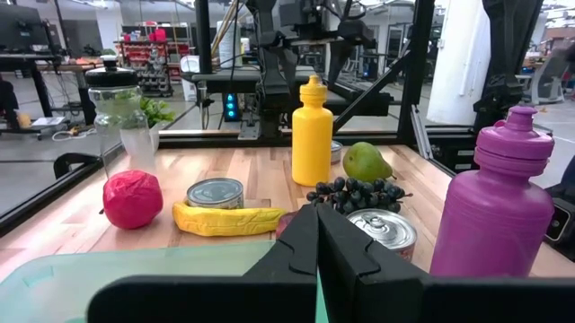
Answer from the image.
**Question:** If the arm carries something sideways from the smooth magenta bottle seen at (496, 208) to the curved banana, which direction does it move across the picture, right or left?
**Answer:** left

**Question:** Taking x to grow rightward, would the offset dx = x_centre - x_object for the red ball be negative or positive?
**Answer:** positive

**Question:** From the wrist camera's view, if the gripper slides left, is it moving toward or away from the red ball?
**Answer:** toward

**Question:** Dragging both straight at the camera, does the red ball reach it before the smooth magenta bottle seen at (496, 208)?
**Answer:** no

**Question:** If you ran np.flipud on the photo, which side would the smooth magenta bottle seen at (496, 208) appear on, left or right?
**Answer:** right

